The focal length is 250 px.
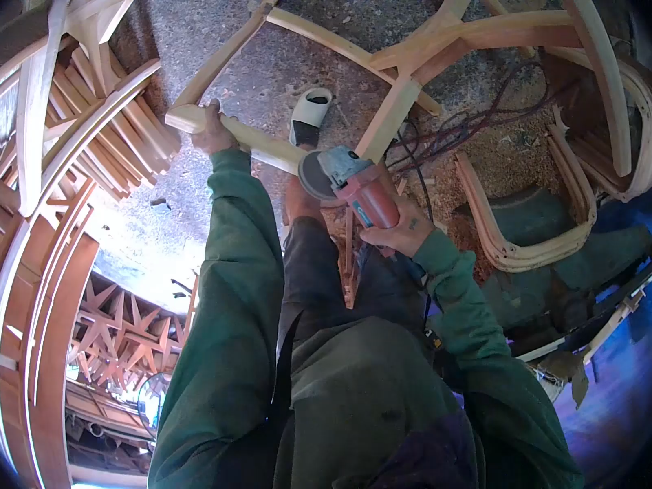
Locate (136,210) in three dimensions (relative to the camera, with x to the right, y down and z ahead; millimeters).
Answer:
(-1121, -189, 1163)

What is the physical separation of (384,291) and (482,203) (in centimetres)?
57.2

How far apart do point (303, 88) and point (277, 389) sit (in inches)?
33.24

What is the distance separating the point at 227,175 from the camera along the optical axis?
34.9cm

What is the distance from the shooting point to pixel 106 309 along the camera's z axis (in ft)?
6.366

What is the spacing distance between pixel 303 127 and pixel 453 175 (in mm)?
690

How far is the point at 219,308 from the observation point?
260 millimetres

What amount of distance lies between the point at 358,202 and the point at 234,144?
0.220 meters

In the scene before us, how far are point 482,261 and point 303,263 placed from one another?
905 millimetres

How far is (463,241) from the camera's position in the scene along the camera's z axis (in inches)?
42.92

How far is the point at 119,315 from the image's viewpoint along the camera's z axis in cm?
190.3

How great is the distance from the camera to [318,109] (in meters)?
0.767

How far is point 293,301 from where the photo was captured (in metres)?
0.518

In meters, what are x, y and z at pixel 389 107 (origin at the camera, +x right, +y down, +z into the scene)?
(0.129, -0.273, 0.437)

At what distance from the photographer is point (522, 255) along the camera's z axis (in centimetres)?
69.3

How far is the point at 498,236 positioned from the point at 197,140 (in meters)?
0.943

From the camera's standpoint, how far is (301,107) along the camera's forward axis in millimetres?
767

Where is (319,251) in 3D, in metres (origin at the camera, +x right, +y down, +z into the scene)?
(-0.016, 0.015, 0.583)
